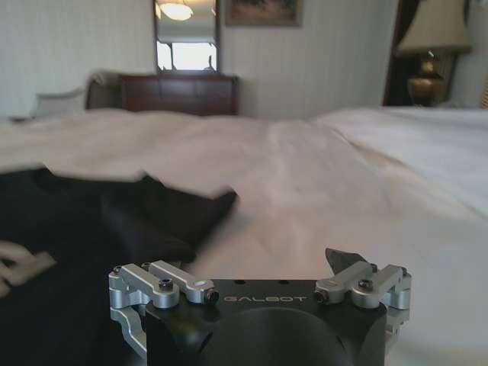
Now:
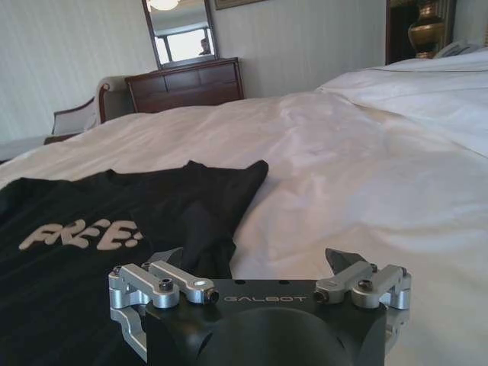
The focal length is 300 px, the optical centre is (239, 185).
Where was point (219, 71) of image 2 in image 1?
[217, 86]
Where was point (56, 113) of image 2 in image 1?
[40, 97]
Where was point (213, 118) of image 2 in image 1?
[196, 130]
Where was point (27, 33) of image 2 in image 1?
[26, 10]
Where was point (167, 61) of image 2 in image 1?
[170, 68]
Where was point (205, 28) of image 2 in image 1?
[211, 43]
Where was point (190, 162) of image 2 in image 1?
[146, 176]
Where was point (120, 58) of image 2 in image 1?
[118, 54]
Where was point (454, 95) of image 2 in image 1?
[474, 151]
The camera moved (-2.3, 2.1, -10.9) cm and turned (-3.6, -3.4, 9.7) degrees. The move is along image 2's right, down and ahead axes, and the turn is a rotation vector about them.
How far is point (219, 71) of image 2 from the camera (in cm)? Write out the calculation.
Same point in image 1: (217, 86)
Lens distortion: small
Without the rotation = (217, 86) rotated by (3.6, 3.4, -9.7) degrees = (216, 69)
Parallax in x = 216 - 219 = -3 px, too small to triangulate
Estimated depth ≈ 290.2 cm
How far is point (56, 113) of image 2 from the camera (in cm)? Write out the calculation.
Same point in image 1: (40, 97)
Lens distortion: small
Without the rotation = (40, 97) rotated by (3.6, 3.4, -9.7) degrees = (49, 113)
Parallax in x = 49 - 56 = -7 px, too small to triangulate
Estimated depth ≈ 360.1 cm
